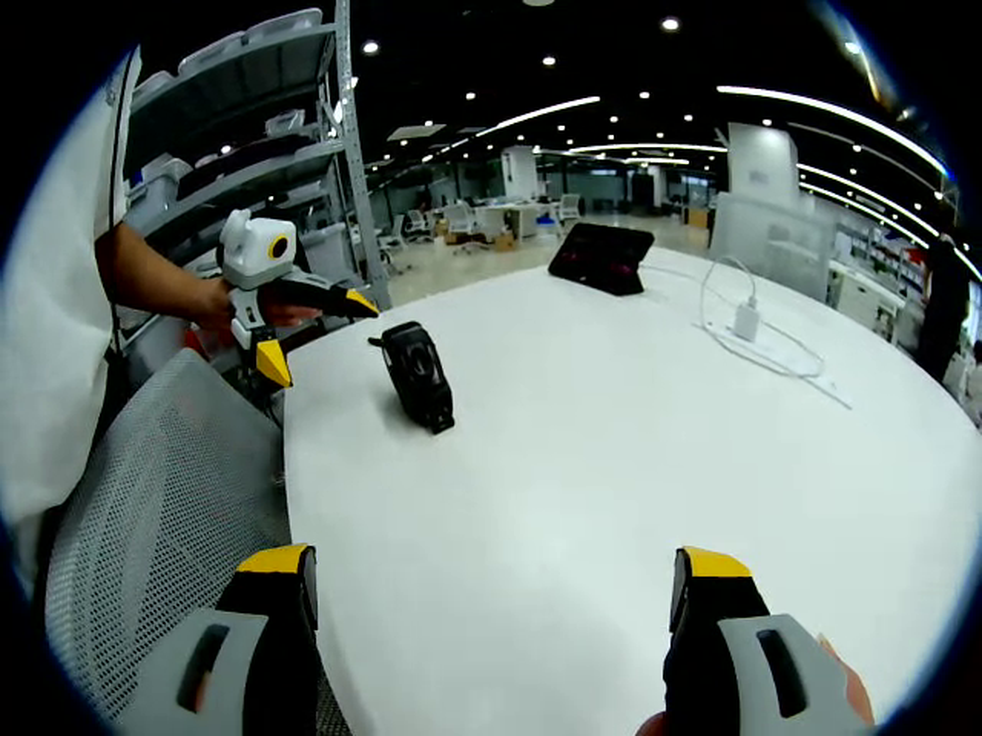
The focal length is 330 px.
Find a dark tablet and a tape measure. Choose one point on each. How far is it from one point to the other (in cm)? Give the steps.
Dark tablet: at (602, 255), depth ≈ 59.5 cm
Tape measure: at (418, 370), depth ≈ 28.6 cm
Difference across the image ≈ 38.3 cm
Depth difference = 59.5 − 28.6 = 30.9 cm
Straight-line distance = √(difference across the image² + depth difference²) = √(38.3² + 30.9²) = 49.2 cm
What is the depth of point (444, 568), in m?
0.182
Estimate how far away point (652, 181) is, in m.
4.465
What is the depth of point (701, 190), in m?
3.843
